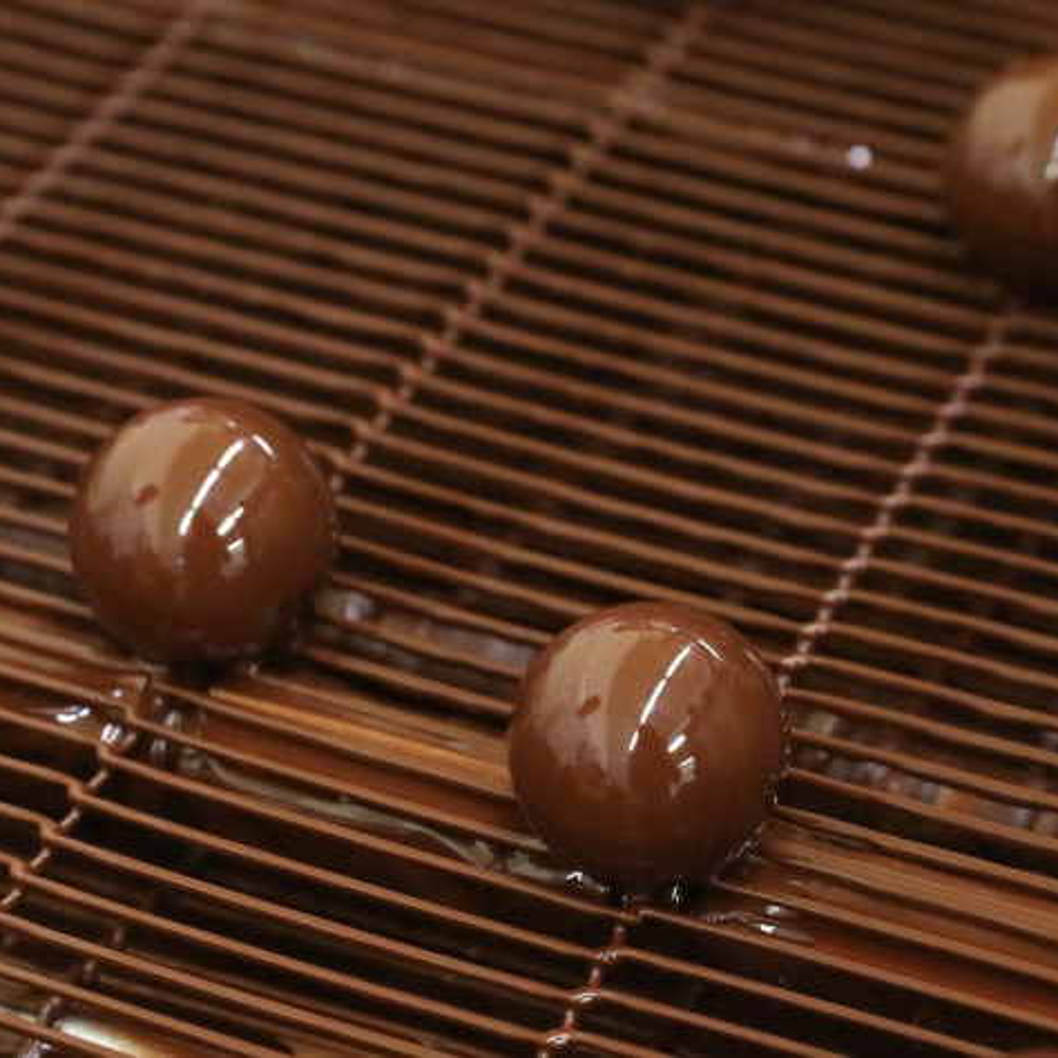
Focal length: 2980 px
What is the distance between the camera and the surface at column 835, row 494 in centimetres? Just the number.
33.5
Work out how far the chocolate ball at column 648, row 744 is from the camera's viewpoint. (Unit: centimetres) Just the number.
28.6
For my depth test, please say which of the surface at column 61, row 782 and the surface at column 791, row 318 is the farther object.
surface at column 791, row 318
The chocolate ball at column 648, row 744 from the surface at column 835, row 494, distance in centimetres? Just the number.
5.8
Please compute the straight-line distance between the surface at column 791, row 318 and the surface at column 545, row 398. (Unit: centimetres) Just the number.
3.1
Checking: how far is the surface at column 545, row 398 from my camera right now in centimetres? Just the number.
34.8
